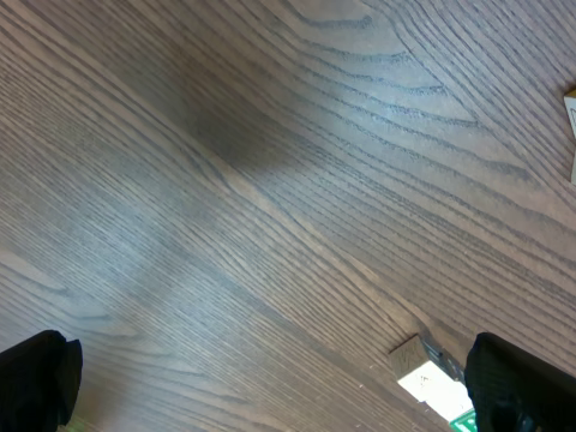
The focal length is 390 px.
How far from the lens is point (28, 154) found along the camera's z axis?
251mm

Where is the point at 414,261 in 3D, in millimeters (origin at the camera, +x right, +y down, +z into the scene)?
(91, 33, 289)

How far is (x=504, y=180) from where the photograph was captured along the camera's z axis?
267 mm

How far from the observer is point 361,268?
11.44 inches

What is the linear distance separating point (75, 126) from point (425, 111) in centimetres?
22.4

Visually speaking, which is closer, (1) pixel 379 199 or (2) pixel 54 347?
(2) pixel 54 347

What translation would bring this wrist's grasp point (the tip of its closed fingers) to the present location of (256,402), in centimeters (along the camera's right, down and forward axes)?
(-2.0, 13.1, 24.7)

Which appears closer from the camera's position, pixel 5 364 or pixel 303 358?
pixel 5 364

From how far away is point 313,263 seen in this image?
288 millimetres

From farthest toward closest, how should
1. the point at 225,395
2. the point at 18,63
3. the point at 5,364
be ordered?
the point at 225,395 → the point at 18,63 → the point at 5,364

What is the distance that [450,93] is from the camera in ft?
0.803

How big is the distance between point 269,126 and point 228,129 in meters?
0.026

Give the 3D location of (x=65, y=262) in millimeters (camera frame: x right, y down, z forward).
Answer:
(-169, 35, 283)

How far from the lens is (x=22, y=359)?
0.241 feet

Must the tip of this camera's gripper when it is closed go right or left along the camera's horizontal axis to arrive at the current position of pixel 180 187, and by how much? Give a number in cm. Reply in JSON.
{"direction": "left", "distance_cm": 6.6}

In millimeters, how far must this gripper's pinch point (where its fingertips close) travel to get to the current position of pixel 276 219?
182

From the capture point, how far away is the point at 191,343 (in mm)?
315

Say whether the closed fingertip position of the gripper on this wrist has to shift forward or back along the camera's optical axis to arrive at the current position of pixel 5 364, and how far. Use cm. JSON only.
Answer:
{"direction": "back", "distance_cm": 2.5}

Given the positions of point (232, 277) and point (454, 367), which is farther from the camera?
point (454, 367)

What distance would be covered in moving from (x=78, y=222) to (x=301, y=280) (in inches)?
6.64

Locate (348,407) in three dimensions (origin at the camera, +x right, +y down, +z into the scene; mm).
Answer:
(53, 168, 345)

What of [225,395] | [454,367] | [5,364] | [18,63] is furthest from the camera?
[225,395]

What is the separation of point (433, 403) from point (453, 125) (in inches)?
8.11

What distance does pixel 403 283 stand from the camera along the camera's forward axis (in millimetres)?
297

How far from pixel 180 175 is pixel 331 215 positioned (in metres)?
0.107

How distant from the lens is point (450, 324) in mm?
312

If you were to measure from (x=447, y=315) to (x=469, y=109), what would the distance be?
154 millimetres
